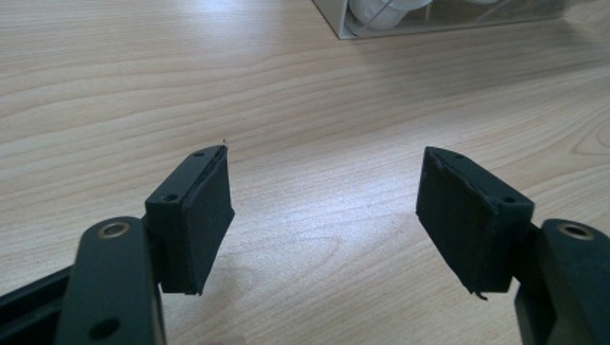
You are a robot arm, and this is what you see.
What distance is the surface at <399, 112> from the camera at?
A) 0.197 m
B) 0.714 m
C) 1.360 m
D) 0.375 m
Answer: A) 0.197 m
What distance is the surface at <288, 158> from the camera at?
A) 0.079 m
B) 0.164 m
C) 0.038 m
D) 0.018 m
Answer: B) 0.164 m
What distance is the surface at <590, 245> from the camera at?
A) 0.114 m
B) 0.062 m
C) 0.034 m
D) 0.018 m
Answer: B) 0.062 m
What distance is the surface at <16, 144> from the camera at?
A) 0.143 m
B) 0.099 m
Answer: A) 0.143 m
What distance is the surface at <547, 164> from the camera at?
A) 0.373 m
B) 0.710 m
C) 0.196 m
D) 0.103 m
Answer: C) 0.196 m
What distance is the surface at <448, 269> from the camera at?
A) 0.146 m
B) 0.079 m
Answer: A) 0.146 m
